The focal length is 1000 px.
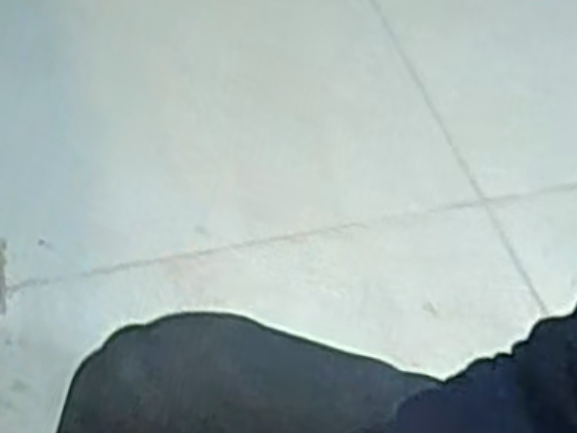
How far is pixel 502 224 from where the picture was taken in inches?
44.39

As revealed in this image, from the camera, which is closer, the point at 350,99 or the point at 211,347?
the point at 211,347

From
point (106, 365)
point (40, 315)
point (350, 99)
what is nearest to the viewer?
point (106, 365)

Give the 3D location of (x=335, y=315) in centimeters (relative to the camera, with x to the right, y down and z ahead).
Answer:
(5.0, 10.6, 109.6)

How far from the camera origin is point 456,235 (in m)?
1.11

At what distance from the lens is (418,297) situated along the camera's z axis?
3.563 feet

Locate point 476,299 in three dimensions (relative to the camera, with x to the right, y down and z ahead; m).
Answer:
(0.197, 0.086, 1.089)

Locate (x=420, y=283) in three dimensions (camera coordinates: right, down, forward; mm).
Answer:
(139, 71, 1088)

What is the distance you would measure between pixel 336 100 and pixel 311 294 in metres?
0.51

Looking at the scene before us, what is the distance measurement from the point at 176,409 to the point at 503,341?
716 millimetres

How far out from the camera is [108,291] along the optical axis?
1090 millimetres

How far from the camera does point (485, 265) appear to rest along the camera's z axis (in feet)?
3.65

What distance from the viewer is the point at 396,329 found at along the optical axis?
1091 millimetres

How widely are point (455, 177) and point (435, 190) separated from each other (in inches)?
2.17

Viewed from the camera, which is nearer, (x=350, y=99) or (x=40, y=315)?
(x=40, y=315)

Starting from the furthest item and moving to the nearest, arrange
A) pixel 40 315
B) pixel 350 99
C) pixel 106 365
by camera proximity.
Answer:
1. pixel 350 99
2. pixel 40 315
3. pixel 106 365

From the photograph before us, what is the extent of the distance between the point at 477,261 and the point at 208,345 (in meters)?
0.70

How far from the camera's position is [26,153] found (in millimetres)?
1275

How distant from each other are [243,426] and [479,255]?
73.0cm

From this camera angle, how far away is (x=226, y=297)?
3.578ft

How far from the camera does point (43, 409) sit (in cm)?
100.2

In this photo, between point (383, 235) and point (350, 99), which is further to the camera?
point (350, 99)

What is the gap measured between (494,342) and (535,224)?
0.484 feet
